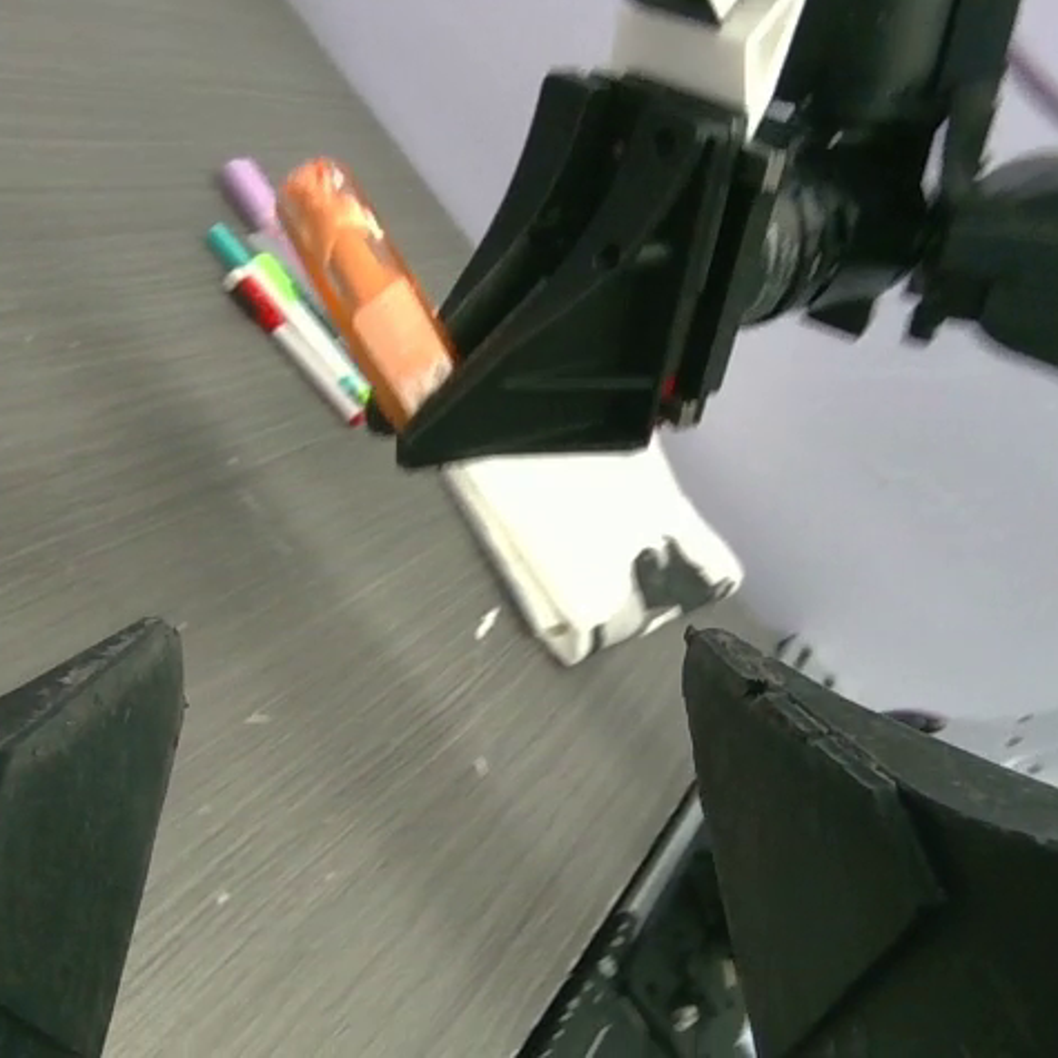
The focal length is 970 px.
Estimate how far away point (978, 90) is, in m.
0.288
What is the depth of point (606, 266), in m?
0.266
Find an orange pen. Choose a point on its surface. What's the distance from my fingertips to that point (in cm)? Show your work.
Where the fingertips would meet: pixel (431, 645), depth ≈ 14.9 cm
Orange pen: pixel (366, 283), depth ≈ 24.5 cm
Ahead = object depth - fingertip depth = 24.5 - 14.9 = 9.6 cm
Right of the fingertips ≈ -1.8 cm
Down from the fingertips ≈ -8.0 cm
Distance = sqrt(ahead^2 + right^2 + down^2) = sqrt(9.6^2 + (-1.8)^2 + (-8.0)^2) = 12.6 cm
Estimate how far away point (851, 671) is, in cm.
76.3
